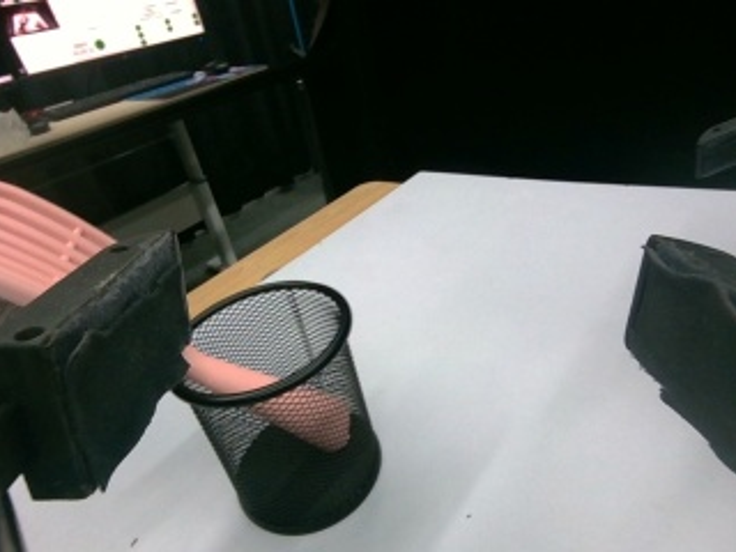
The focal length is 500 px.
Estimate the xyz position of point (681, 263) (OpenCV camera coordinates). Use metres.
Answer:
(0.052, -0.002, 0.081)

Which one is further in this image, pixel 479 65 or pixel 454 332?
pixel 479 65

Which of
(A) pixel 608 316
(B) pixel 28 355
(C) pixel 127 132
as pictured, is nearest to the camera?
(B) pixel 28 355

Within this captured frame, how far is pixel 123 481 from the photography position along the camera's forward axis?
30.6cm

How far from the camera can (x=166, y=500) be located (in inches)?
11.33

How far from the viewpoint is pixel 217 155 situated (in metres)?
2.294

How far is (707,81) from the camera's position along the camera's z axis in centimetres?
91.9

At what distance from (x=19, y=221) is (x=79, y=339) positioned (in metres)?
0.165

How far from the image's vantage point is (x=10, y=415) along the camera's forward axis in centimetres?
6.3

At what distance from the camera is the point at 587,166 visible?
1.135m

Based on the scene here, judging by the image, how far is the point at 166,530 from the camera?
0.270 m

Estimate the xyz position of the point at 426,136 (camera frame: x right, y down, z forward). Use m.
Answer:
(0.167, -0.396, 1.417)

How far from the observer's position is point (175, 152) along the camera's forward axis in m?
1.816

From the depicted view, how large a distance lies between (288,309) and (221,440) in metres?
0.077

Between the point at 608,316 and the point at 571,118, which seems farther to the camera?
the point at 571,118

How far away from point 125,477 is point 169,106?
1022mm

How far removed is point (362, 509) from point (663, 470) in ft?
0.496

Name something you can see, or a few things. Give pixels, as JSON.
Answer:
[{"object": "mesh cup", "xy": [281, 419]}]
